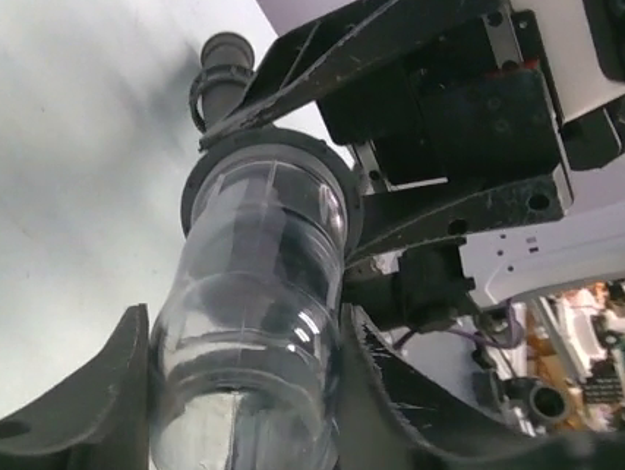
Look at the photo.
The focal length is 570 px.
(1) pixel 272,261 or pixel 608,154 nearer to camera
A. pixel 272,261
B. pixel 608,154
Solution: A. pixel 272,261
(2) How far does the camera sit from pixel 455,71?
A. 243 millimeters
B. 58 millimeters
C. 118 millimeters
Solution: A. 243 millimeters
(3) What's the z-distance of pixel 619,213 from the camera?
A. 267 millimeters
B. 517 millimeters
C. 138 millimeters
D. 1001 millimeters
Solution: B. 517 millimeters
(4) i need the depth for pixel 303,172
A. 197 millimeters
B. 391 millimeters
C. 278 millimeters
D. 140 millimeters
Solution: A. 197 millimeters
(5) Would pixel 534,60 be more than 500 millimeters from the camera in this shot?
A. No
B. Yes
Solution: A. No
(6) Could you estimate how far pixel 375,385 is from the camera?
A. 328 millimeters
B. 99 millimeters
C. 597 millimeters
D. 180 millimeters
Solution: B. 99 millimeters
(7) What is the distance between pixel 455,71 and pixel 375,385, measured point to point?
A. 89 millimeters
B. 178 millimeters
C. 22 millimeters
D. 44 millimeters
Solution: B. 178 millimeters
